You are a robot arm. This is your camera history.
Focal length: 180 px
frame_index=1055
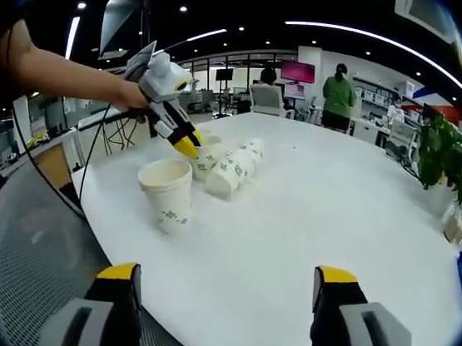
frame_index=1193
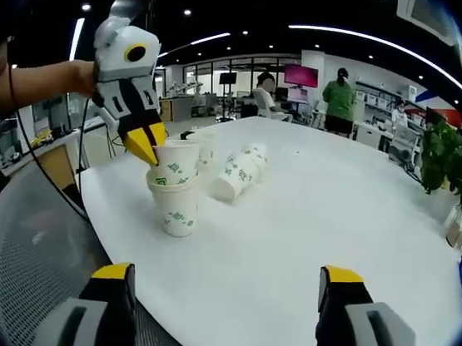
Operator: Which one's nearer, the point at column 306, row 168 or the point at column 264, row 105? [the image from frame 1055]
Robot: The point at column 306, row 168.
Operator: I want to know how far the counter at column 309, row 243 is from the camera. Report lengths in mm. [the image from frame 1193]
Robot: 215 mm.
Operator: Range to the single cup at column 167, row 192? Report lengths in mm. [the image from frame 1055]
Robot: 193 mm.
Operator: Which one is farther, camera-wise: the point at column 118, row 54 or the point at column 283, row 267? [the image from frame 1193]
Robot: The point at column 283, row 267.
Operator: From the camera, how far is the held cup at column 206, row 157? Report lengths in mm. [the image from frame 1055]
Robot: 320 mm.
